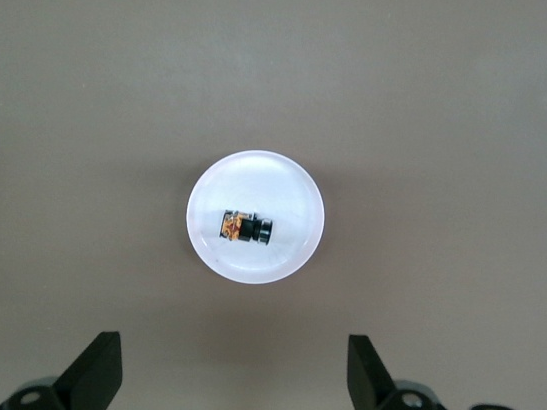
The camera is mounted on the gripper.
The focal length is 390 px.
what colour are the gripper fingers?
black
what is distance between the plate at (x=291, y=176) and point (x=209, y=127)
12.6 centimeters
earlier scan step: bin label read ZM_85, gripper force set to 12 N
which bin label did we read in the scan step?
The bin label was ZM_85.
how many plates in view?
just one
What depth does the camera see the plate at (x=291, y=176) at?
51.8 centimeters
Could you tell me how far apart point (x=82, y=45) and point (x=352, y=178) really are?
38.8 centimeters
How far does the camera sit from point (x=292, y=315)?
57.3 centimeters
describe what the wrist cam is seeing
A small black and orange cylindrical object lies on a round white plate on a plain grey-beige surface, with two dark gripper fingers at the bottom edge.
